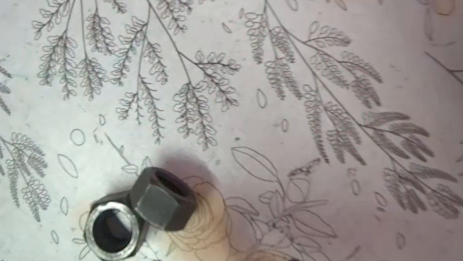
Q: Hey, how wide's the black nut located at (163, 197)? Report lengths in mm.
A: 22 mm
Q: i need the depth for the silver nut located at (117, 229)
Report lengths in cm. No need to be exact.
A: 13 cm
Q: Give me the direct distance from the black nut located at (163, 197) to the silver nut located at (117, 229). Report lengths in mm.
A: 29 mm
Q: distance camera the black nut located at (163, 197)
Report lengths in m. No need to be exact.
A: 0.11 m
